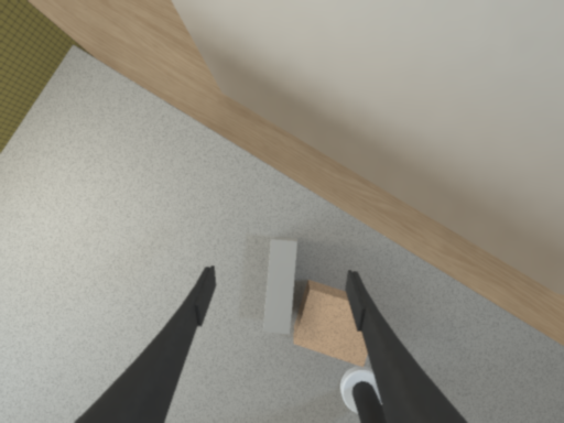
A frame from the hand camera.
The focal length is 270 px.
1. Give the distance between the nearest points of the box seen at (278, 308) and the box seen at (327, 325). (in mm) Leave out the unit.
14
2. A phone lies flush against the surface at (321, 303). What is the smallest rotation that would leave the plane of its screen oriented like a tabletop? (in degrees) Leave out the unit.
0
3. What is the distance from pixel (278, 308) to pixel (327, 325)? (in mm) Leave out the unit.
102
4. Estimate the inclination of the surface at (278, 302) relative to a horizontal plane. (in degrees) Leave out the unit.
0
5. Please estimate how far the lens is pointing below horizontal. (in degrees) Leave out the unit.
85
